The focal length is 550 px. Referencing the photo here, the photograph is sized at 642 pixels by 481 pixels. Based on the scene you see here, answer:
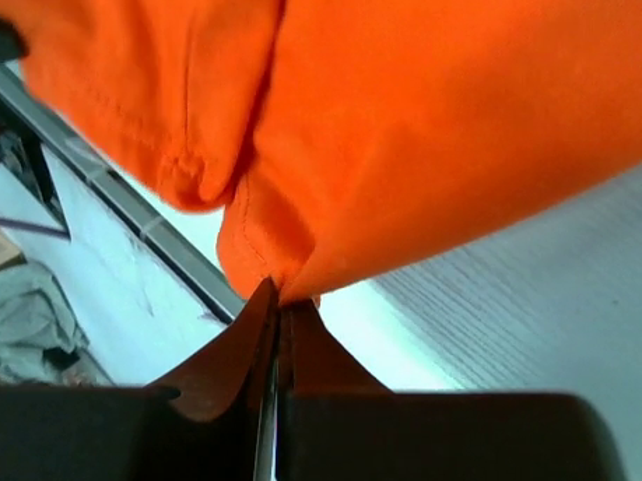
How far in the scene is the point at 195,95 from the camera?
0.518ft

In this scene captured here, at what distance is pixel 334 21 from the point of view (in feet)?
0.42

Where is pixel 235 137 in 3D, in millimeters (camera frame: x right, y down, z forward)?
(-25, -30, 159)

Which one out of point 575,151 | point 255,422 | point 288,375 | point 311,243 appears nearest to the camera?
point 255,422

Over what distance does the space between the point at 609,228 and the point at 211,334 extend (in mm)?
234

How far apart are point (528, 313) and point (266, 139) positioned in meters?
0.09

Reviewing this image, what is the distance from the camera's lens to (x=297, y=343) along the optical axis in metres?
0.10

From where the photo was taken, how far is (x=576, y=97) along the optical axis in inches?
3.96

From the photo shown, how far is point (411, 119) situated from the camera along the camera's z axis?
0.411 feet

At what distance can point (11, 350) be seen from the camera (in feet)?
2.37

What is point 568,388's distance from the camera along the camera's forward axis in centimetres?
14.9

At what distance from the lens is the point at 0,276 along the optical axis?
0.64m

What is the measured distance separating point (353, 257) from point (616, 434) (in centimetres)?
8.5

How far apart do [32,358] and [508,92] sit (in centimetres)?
78.3

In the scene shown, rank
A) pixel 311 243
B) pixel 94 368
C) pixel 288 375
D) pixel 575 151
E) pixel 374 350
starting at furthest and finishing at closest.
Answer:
1. pixel 94 368
2. pixel 374 350
3. pixel 311 243
4. pixel 575 151
5. pixel 288 375

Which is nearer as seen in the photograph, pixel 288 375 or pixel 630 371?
pixel 288 375

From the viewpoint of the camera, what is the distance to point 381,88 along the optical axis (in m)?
0.13

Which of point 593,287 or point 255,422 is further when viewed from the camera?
point 593,287

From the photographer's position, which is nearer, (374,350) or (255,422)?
(255,422)

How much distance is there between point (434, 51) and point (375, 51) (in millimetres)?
16

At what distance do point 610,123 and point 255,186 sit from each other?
0.316 feet

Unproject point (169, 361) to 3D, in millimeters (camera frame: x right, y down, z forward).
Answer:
(-114, 91, 413)

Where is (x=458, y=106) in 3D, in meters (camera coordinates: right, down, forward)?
(0.029, -0.028, 0.116)
